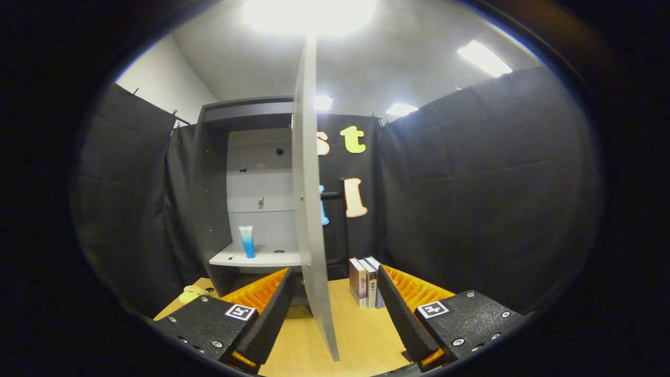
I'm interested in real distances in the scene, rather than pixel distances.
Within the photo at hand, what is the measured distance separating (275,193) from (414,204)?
0.88m

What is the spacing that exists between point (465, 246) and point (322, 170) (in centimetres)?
116.4

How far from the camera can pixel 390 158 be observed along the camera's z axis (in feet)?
4.41

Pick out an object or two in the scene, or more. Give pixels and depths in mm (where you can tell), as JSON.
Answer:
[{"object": "grey cabinet", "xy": [215, 198], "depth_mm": 580}, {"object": "light wooden table", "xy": [361, 338]}, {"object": "small tube", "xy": [247, 241], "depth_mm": 513}]

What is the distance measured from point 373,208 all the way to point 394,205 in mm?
165

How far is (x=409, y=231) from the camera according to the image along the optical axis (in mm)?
1108

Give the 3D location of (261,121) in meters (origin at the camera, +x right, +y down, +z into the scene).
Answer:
(-0.290, -0.306, 0.614)

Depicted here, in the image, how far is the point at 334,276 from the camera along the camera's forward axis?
1.10 meters

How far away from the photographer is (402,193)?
123.0 cm

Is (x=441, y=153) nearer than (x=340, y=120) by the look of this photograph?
Yes

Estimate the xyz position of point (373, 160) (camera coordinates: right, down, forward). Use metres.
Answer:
(0.327, -0.275, 1.463)

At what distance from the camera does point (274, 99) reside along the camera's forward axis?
52.9 centimetres

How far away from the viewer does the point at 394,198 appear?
125.7 cm

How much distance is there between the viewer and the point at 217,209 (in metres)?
0.58

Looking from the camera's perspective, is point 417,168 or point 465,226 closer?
point 465,226

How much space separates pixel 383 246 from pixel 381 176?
2.083ft

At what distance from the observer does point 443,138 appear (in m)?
0.93

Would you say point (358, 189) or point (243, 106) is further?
point (358, 189)
